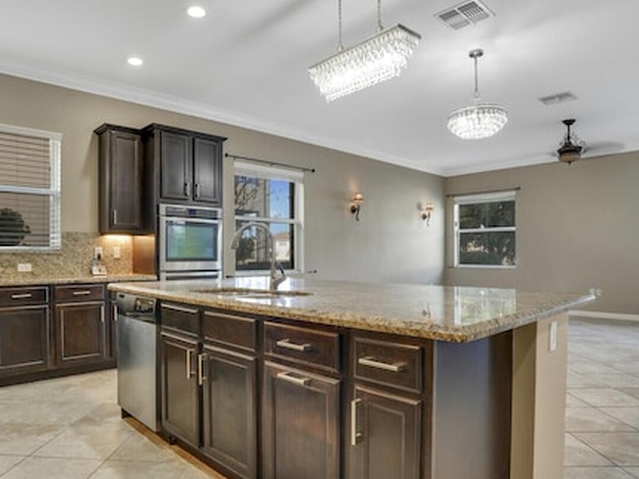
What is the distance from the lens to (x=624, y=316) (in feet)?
24.8

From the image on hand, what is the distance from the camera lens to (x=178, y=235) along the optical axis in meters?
4.58

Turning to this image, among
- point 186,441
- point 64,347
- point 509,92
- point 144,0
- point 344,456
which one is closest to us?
point 344,456

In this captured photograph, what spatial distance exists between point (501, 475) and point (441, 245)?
8.07m

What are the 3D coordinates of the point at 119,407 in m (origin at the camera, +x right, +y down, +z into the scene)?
(-1.46, 1.23, 3.11)

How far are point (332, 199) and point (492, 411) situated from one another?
565cm

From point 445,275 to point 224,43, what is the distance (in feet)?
23.6

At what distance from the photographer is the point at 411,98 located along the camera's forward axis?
5.33 m

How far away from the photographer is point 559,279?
820 centimetres

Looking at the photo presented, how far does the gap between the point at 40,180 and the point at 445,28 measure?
3.89 metres

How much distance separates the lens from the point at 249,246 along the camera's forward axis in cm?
619

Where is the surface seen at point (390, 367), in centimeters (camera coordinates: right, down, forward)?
(23, 41, 145)

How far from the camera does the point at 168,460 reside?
234cm

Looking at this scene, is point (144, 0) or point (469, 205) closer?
point (144, 0)

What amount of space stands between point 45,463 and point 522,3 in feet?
13.9

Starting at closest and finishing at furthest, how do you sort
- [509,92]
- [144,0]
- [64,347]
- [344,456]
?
[344,456] < [144,0] < [64,347] < [509,92]

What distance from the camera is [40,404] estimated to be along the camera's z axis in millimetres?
3149

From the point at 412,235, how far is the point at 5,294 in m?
6.90

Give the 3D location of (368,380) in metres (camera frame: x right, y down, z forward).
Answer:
(0.16, 0.48, 1.52)

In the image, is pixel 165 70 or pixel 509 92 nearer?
pixel 165 70

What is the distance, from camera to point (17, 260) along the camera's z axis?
3.99 meters

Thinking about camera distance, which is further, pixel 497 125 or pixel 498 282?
pixel 498 282

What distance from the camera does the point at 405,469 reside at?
1.42m
